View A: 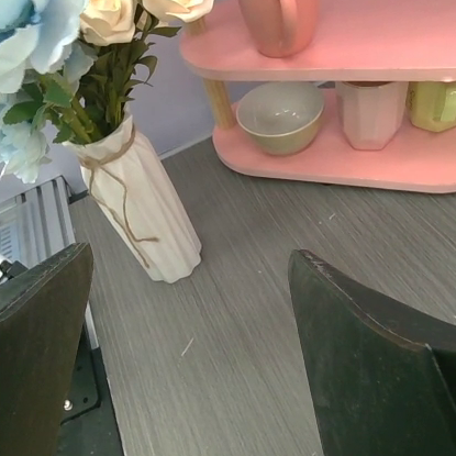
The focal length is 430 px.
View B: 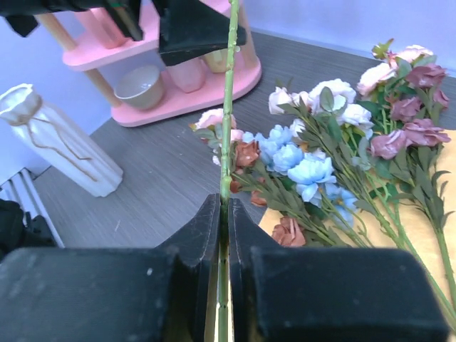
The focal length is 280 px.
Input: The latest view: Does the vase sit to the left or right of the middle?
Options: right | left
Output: left
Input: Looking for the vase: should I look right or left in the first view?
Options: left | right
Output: left
